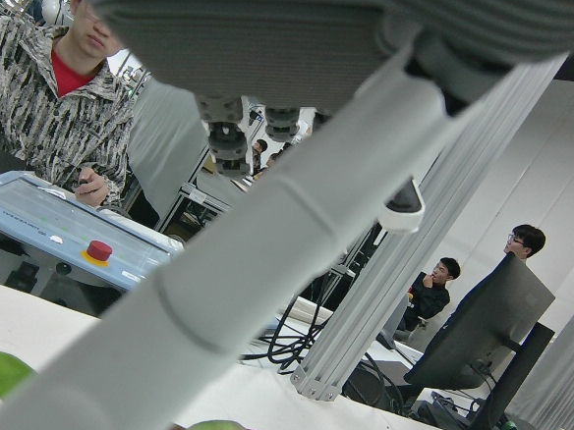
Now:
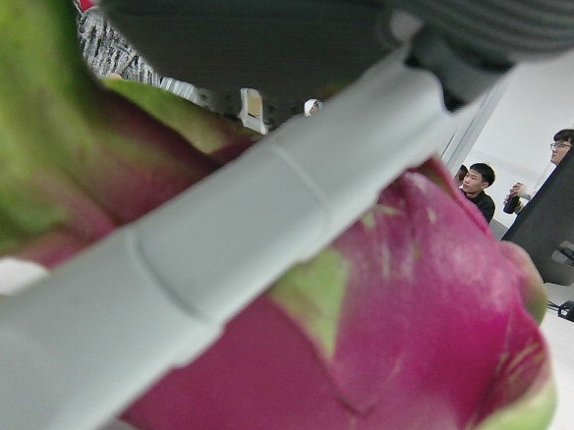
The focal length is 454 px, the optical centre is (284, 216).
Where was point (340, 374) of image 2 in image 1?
out of view
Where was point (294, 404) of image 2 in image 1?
out of view
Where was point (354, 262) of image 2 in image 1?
out of view
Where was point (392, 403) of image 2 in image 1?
out of view
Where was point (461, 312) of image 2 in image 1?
out of view
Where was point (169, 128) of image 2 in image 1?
out of view
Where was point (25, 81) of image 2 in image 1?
out of view
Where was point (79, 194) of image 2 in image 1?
out of view
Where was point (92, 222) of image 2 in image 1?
out of view
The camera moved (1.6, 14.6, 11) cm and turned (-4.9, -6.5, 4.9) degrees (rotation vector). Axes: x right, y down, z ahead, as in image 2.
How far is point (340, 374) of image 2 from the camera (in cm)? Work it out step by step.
Same point in image 1: out of view, so can't triangulate
Depth by eye ≈ 9.0 cm
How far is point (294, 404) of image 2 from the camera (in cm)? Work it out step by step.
Same point in image 1: out of view, so can't triangulate
Depth by eye ≈ 9.1 cm
